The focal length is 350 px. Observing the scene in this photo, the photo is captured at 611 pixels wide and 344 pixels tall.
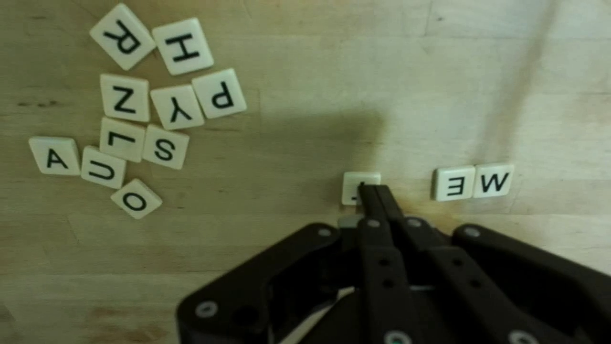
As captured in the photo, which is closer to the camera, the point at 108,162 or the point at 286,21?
the point at 286,21

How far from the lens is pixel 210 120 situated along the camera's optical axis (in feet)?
0.526

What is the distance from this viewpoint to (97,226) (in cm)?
19.3

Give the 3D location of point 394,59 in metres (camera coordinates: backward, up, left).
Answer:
(-0.148, 0.048, -0.036)

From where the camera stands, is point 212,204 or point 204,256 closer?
point 212,204

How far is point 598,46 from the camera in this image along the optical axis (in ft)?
0.480

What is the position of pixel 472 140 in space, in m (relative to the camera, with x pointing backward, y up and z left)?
(-0.170, 0.016, -0.079)

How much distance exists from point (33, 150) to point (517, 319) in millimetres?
197

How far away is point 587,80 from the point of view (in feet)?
0.505

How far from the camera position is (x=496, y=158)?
176 mm

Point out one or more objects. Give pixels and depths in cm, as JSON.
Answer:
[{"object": "cream letter tile", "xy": [351, 184], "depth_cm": 18.2}]

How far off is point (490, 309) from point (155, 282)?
19.9 centimetres

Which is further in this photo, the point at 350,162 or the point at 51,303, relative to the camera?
the point at 51,303

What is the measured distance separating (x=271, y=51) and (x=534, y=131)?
129 mm

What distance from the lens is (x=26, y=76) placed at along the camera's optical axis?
0.486 feet

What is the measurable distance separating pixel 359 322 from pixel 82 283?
206mm

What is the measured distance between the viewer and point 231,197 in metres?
0.184

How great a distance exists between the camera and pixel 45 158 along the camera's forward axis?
16.4cm
